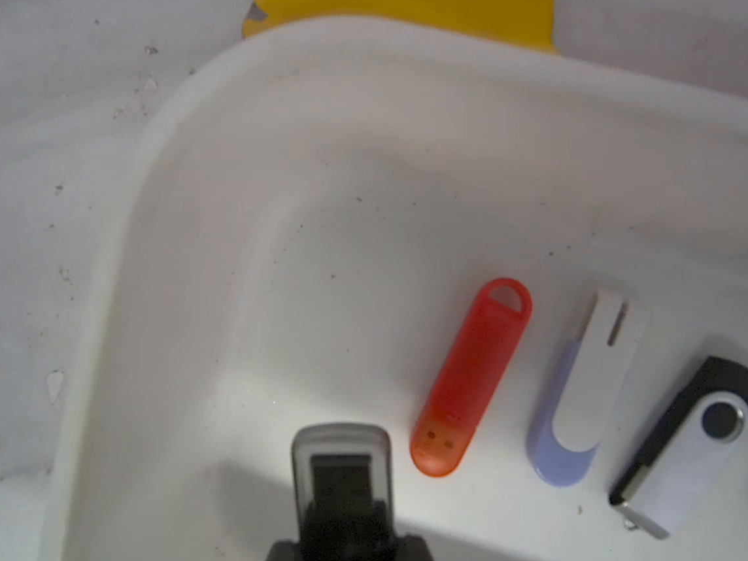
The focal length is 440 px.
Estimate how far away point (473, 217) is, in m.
0.144
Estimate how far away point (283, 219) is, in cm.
14.9
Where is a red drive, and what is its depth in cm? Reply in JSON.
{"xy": [467, 376], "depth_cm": 14.1}
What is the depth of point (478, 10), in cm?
13.9
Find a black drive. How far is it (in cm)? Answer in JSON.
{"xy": [338, 467], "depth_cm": 8.5}
